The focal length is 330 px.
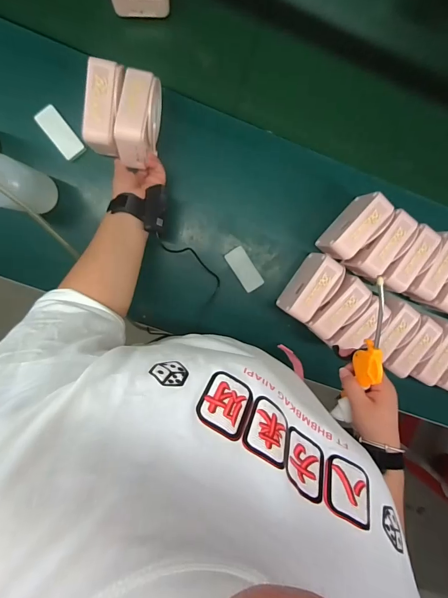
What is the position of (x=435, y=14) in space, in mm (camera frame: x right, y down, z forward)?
(434, -584, 678)

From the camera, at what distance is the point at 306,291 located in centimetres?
59.2

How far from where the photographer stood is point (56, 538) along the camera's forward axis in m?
0.157

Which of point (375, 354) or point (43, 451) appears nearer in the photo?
point (43, 451)

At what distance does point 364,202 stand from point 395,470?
1.428 feet

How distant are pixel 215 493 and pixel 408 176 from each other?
2.527 ft

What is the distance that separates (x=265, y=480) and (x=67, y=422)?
140 mm

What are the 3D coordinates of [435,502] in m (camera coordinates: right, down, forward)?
(1.093, 1.054, 1.708)

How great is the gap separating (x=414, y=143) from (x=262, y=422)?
2.369ft

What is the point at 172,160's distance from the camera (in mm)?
641

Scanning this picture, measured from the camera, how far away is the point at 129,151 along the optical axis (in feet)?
1.768

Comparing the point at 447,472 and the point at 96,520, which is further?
the point at 447,472

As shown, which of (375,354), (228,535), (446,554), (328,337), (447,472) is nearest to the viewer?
(228,535)

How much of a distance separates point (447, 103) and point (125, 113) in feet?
2.391

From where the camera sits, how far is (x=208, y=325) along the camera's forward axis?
68.6cm

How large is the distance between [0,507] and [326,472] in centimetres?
23.2

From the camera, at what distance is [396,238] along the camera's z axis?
585 mm

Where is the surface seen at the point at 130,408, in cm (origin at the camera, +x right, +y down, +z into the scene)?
(-6.5, 7.6, 22.9)

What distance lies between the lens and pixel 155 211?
48.6cm

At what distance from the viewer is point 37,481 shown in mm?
171

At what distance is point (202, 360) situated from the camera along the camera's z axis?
0.995ft

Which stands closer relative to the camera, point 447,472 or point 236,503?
point 236,503

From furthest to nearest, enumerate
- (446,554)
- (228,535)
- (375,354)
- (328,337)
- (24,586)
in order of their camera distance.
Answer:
(446,554) > (328,337) > (375,354) > (228,535) > (24,586)
